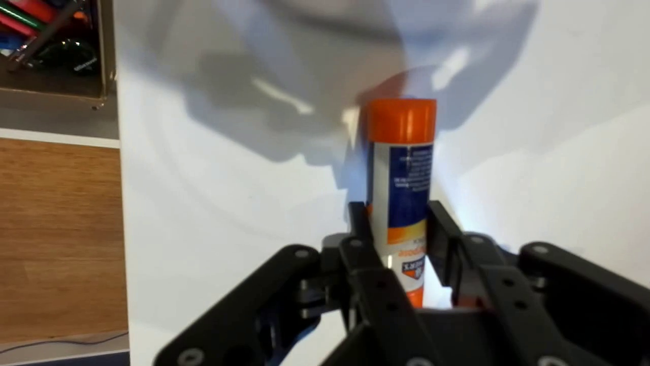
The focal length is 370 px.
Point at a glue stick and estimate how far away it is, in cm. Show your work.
Position in the image: (406, 173)
Edges: (366, 200), (427, 203)
Size in the image = √((427 - 366)² + (203 - 200)²) = 61 px
True size ≈ 2.5 cm
Distance = focal length · true size / size in the image = 370 · 2.5 / 61 = 15.2 cm
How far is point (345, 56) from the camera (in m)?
0.152
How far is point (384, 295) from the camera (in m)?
0.093
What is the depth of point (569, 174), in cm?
22.1
